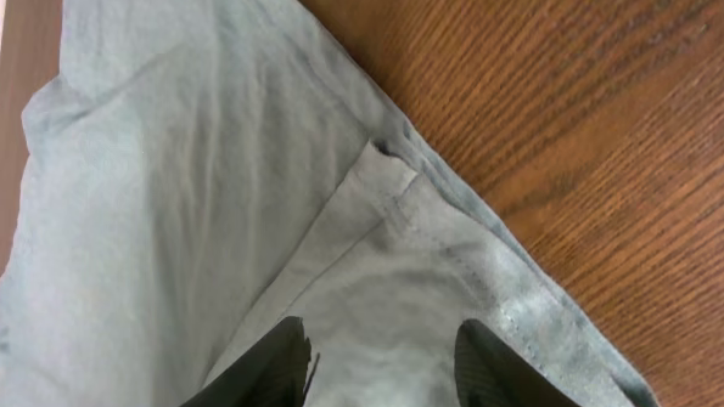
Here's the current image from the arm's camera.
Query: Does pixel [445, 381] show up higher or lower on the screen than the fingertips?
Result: Lower.
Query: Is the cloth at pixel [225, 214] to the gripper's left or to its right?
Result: Left.
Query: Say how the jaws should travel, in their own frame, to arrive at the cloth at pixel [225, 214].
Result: Left 8.1 cm / down 2.4 cm / forward 11.0 cm.
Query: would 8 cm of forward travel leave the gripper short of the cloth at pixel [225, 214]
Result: Yes.
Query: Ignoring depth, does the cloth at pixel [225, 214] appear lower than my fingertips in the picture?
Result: No.
